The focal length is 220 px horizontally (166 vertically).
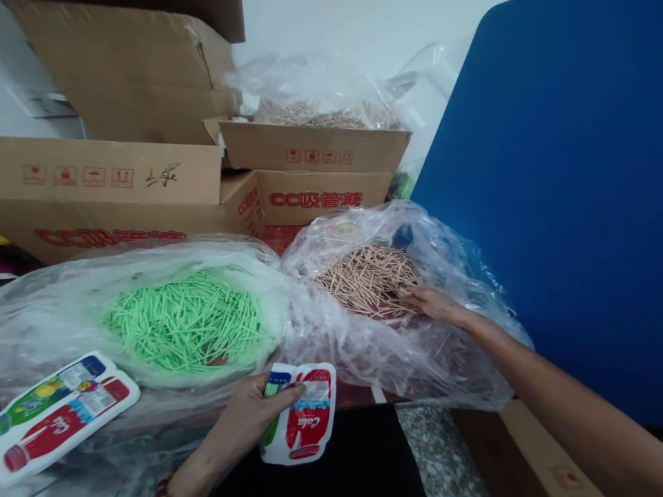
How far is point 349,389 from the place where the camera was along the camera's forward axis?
35.0 centimetres

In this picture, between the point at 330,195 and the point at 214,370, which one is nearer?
the point at 214,370

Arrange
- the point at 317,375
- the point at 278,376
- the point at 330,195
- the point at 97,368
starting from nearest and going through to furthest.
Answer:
the point at 278,376 → the point at 317,375 → the point at 97,368 → the point at 330,195

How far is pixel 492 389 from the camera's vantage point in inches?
13.61

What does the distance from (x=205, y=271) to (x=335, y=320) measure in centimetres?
31.1

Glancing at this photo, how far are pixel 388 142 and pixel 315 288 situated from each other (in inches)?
21.37

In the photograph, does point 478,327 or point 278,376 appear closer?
point 278,376

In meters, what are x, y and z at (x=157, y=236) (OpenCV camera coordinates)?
(-0.363, -0.034, 0.440)

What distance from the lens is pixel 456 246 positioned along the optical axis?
49.0 centimetres

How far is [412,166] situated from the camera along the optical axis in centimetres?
70.1

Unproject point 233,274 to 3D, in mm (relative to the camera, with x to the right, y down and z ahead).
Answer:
(-173, 62, 377)

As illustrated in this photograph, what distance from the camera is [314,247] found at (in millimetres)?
544

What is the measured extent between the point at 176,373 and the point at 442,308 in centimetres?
46.0

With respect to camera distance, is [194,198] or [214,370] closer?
[214,370]

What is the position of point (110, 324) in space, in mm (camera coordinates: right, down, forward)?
(-407, 186, 383)

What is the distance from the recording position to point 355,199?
0.731 metres

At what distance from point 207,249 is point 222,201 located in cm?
12.3

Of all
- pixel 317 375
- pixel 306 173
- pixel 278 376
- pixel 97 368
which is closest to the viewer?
pixel 278 376

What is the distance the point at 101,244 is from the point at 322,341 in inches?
21.33

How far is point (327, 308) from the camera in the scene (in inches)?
16.84

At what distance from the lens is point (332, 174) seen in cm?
64.3

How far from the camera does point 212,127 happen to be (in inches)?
20.61

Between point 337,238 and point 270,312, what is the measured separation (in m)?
0.281
